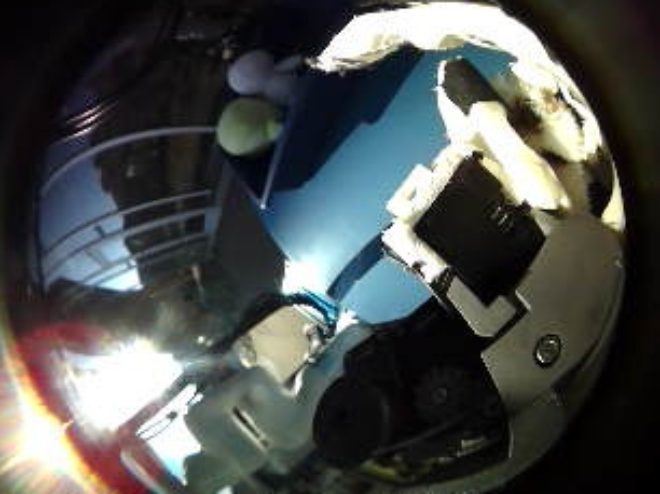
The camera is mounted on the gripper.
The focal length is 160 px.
Query: Measure how far the surface at <395, 149> and the surface at <359, 132> are from each other. Tell me briefly.
Result: Best guess: 64 mm.
Query: Measure how far the surface at <195, 212> and the surface at <428, 147> are from each other. Tell me briefly.
Result: Best guess: 3210 mm.
Query: Measure how far the surface at <367, 231> and the surface at <367, 313> are from each other. Tell me briefly.
Result: Best guess: 172 mm.
Query: How much distance separates the camera from the surface at <395, 149>? Answer in a sentence.
Result: It's roughly 194 mm from the lens.
